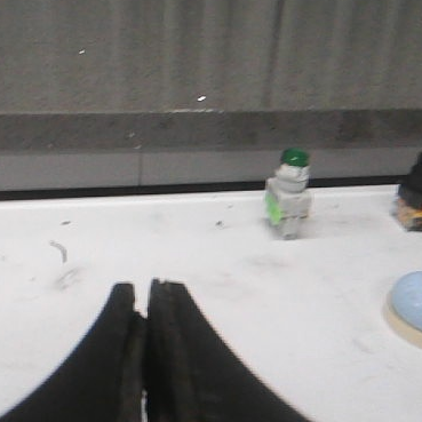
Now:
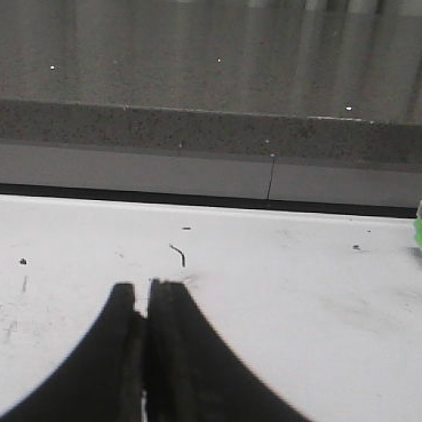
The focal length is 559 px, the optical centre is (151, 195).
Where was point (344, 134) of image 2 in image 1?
[201, 122]
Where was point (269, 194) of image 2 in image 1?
[140, 181]
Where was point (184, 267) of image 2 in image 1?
[65, 262]
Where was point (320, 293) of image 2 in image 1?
[188, 271]
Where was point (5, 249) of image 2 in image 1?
out of view
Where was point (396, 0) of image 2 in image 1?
out of view
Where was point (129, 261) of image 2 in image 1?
[13, 263]
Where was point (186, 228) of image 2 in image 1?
[66, 222]
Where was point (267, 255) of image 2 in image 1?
[141, 241]
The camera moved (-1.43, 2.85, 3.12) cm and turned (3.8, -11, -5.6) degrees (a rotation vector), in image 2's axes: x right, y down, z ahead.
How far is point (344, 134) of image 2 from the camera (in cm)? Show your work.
Match in image 1: (201, 122)
Lens distortion: small
Without the rotation = (201, 122) rotated by (-3.8, 11, 5.6) degrees = (317, 168)
Disparity in y = 168 − 134 = 34 px
Pixels from centre = 168 − 195 = -27 px
Depth = (focal length × move down − pixels from centre × move ahead) / disparity = (559 × 2.85 − (-27) × 3.12) / 34 = (1593.15 − (-84.24)) / 34 = 1677.39 / 34 = 49.3 cm
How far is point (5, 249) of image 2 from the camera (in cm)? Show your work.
Match in image 1: out of view, so can't triangulate
Depth by eye ≈ 45.1 cm
